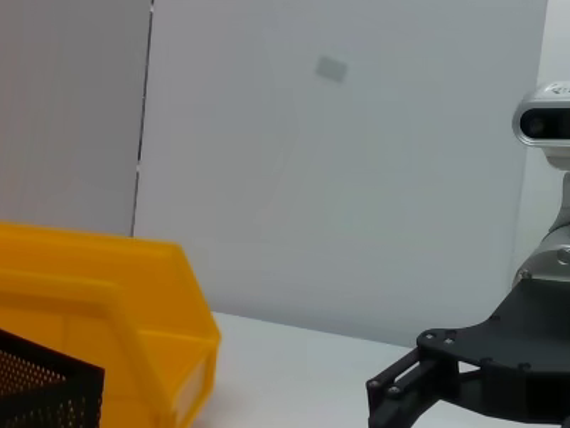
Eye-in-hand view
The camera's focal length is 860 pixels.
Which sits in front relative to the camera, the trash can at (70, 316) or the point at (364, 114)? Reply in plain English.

Looks like the trash can at (70, 316).

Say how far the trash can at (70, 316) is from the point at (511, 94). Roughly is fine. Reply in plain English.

Around 511 mm, point to point.

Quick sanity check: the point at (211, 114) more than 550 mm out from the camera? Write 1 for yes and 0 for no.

1

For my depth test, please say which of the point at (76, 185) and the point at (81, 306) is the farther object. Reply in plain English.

That's the point at (76, 185).

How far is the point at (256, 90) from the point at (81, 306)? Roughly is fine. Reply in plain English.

About 464 mm.

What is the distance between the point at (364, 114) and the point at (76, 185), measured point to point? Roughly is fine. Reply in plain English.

281 mm

